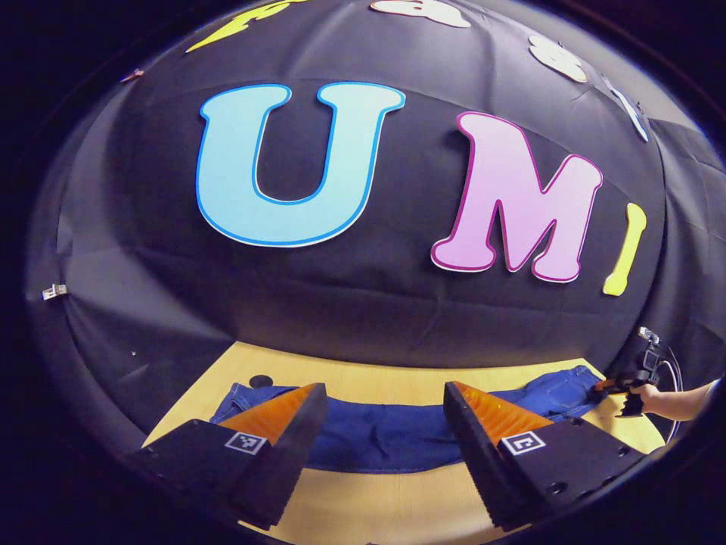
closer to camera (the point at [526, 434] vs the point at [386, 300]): point at [526, 434]
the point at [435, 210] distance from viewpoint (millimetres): 353
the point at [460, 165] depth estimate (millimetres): 324
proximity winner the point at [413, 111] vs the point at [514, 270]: point at [413, 111]
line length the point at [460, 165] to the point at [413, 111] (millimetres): 126
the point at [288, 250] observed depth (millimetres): 383
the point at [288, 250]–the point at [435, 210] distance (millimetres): 245
